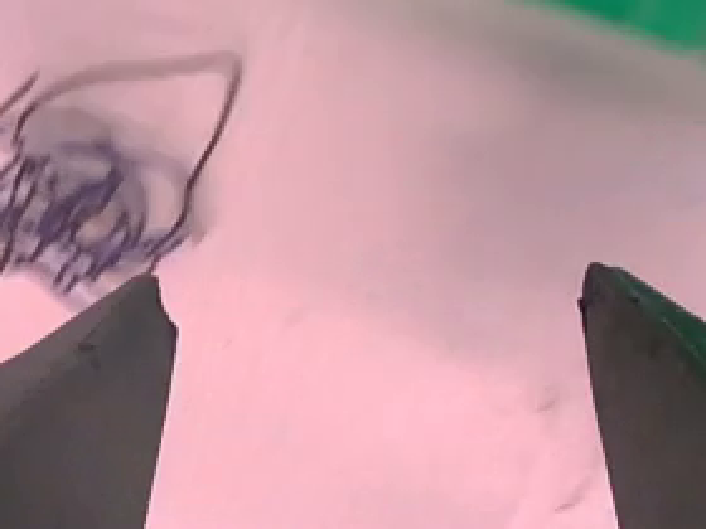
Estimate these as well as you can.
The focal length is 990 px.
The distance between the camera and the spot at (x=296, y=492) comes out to 12.1 in.
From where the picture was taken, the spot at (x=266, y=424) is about 12.1 in away.
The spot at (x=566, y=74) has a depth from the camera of 10.3 in.
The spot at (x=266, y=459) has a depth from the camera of 12.2 in.
